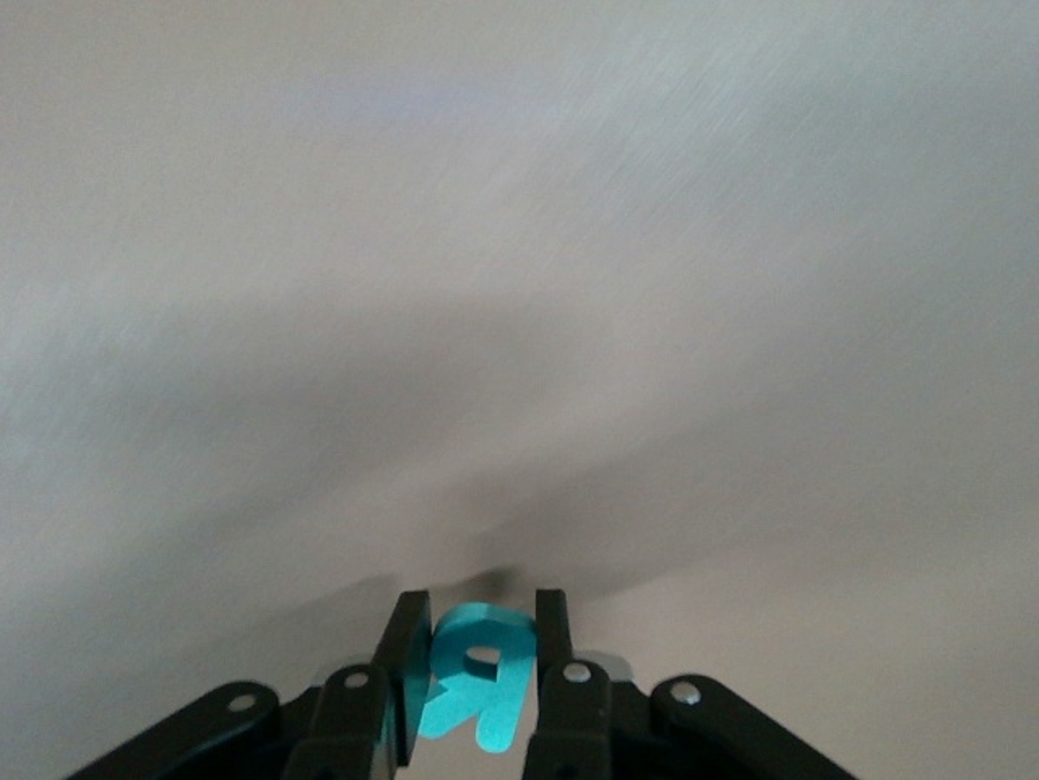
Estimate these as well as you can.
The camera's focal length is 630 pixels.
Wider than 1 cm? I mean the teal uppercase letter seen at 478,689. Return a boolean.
true

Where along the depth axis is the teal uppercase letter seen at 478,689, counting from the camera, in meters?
0.143 m

